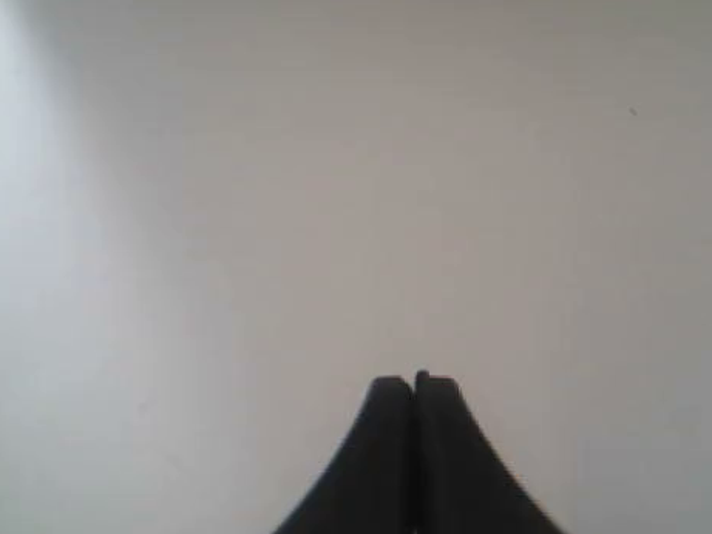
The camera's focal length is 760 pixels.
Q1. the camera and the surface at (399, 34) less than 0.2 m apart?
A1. No.

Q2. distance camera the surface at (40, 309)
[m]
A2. It's 0.327 m away.

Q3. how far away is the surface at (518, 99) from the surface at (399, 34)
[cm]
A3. Close to 11.2 cm.

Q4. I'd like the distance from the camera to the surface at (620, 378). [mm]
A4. That's 265 mm.

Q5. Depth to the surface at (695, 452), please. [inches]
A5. Its depth is about 9.5 in.

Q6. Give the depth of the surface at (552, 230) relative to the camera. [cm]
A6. I'd estimate 32.6 cm.

